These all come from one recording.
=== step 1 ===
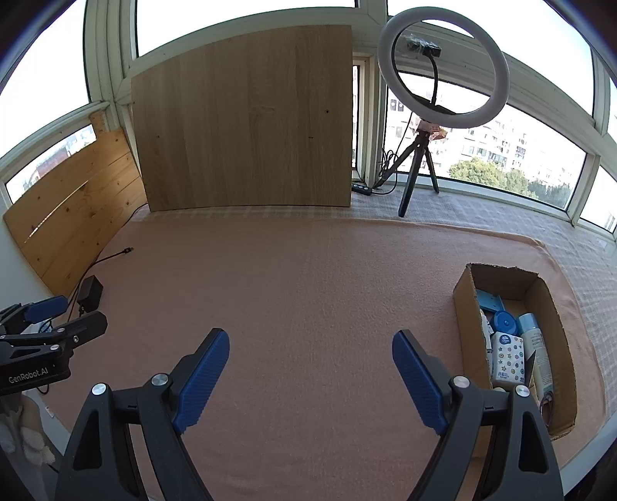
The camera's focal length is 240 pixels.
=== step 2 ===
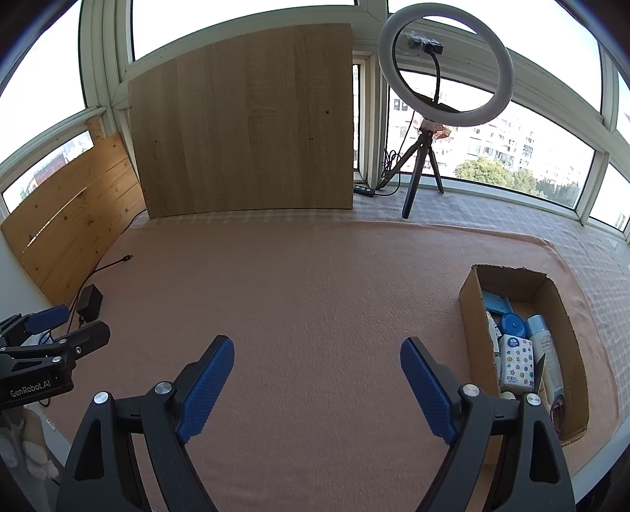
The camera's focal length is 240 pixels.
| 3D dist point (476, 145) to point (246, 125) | 59.4 cm |
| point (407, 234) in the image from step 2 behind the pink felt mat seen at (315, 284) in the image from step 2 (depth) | 7.2 cm |
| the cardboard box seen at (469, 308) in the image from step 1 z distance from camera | 25.6 cm |
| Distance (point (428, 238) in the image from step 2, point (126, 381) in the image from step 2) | 56.9 cm |
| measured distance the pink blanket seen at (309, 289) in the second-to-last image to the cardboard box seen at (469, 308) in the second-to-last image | 23.0 cm |
